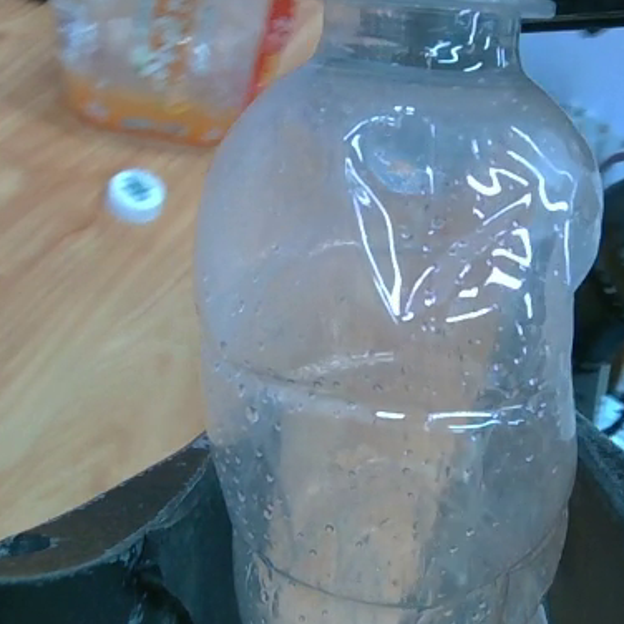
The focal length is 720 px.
Suppose scene points in front of the lens get negative z values. Which object's z is the maximum of the two, the bottle @ 402,198 or the white cap @ 133,186?

The bottle.

If this photo were converted to a disparity image with closer points shown lighter, which would be darker, the white cap @ 133,186 or the bottle @ 402,198?

The white cap.

Suppose a bug flipped the camera feed horizontally. Would the white cap @ 133,186 then show up to the right or left of the bottle @ 402,198?

Right.

Viewed from the camera, which direction does the bottle @ 402,198 move if it trades places with the white cap @ 133,186: right or left?

Left.

